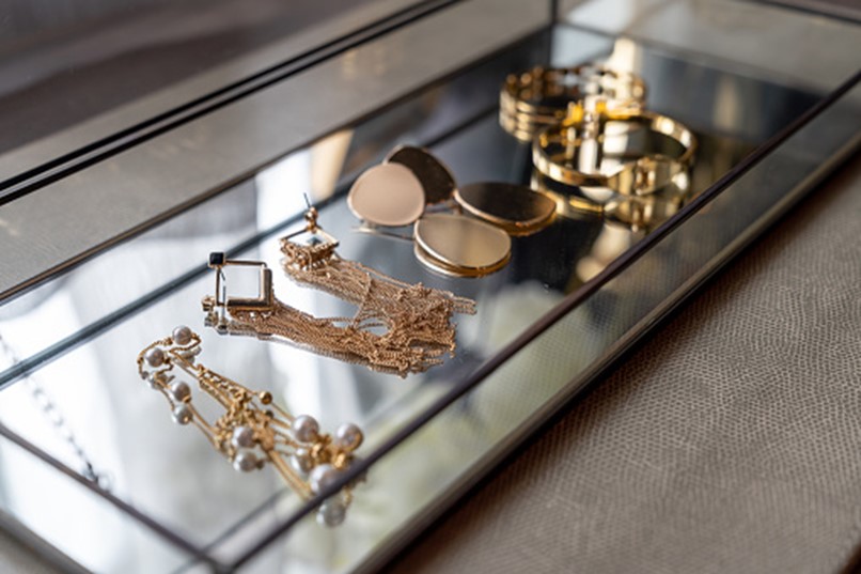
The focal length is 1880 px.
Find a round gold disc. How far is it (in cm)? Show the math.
Pixel: (507, 206)
Edges: (454, 194), (552, 216)
Size in pixels = √((552 - 454)² + (216 - 194)²) = 100 px
Actual size ≈ 3.5 cm
Depth = focal length × actual size / size in pixels = 1880 × 3.5 / 100 = 65.8 cm
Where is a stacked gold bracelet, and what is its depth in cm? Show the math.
Pixel: (613, 151)
Edges: (532, 149), (694, 151)
Size in pixels = √((694 - 532)² + (151 - 149)²) = 162 px
Actual size ≈ 6.0 cm
Depth = focal length × actual size / size in pixels = 1880 × 6.0 / 162 = 69.6 cm
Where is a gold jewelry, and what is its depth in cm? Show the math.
Pixel: (357, 287)
Edges: (216, 284), (453, 331)
Size in pixels = √((453 - 216)² + (331 - 284)²) = 242 px
Actual size ≈ 7.6 cm
Depth = focal length × actual size / size in pixels = 1880 × 7.6 / 242 = 59.0 cm
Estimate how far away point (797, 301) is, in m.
0.622
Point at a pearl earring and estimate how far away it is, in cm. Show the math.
Pixel: (254, 424)
Edges: (143, 350), (350, 491)
Size in pixels = √((350 - 143)² + (491 - 350)²) = 250 px
Actual size ≈ 7.3 cm
Depth = focal length × actual size / size in pixels = 1880 × 7.3 / 250 = 54.9 cm
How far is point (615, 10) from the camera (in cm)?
79.7
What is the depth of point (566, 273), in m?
0.614
